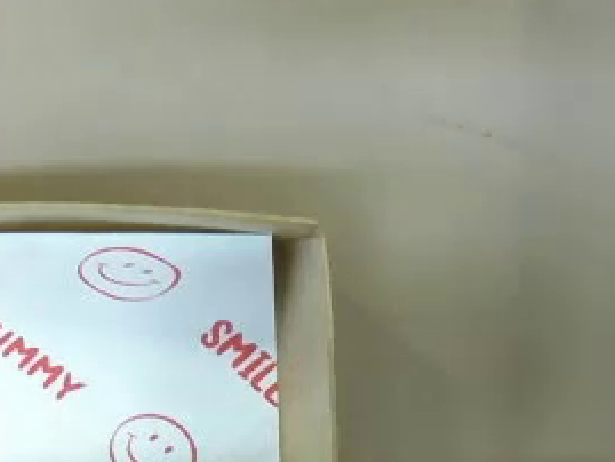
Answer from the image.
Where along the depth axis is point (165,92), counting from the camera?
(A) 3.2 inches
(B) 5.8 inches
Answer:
B
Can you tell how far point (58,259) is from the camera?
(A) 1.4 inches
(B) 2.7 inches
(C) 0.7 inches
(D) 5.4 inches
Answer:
D
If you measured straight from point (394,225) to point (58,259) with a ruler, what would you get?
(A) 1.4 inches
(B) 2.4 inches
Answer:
B
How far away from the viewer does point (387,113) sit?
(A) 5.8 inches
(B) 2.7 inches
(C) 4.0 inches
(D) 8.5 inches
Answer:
A
